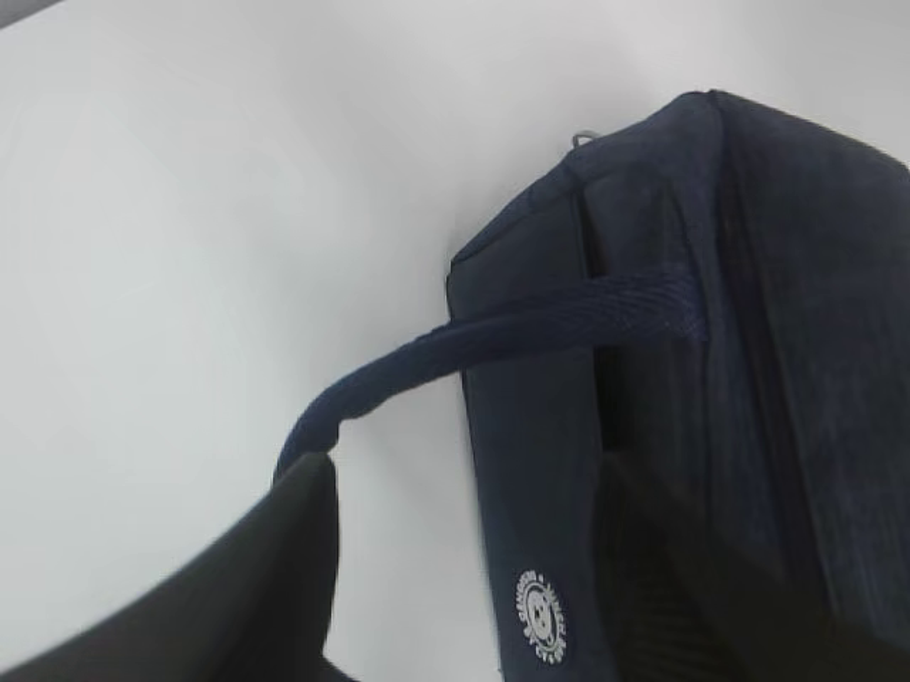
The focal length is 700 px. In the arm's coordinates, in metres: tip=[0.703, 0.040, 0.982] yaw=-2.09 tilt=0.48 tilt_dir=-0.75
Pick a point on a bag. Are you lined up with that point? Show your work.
Bag: at (697, 553)
Going straight down, the gripper lands at: (406, 430)
Offset right in the picture: about 0.022 m
Offset up in the picture: about -0.001 m
Picture right, in the arm's axes = (cos(yaw), sin(yaw)) = (cos(-2.09), sin(-2.09)) = (-0.496, -0.868)
Picture up, in the arm's axes = (-sin(yaw), cos(yaw)) = (0.868, -0.496)
Move = offset right * picture right + offset up * picture up = 0.022 * (-0.496, -0.868) + (-0.001) * (0.868, -0.496) = (-0.012, -0.019) m
Target = tip + move = (0.703, 0.040) + (-0.012, -0.019) = (0.691, 0.021) m
Length of the move = sqrt((-0.012)^2 + (-0.019)^2) = 0.022 m
Lined up (within 0.02 m)? 0.022 >= 0.02, so no
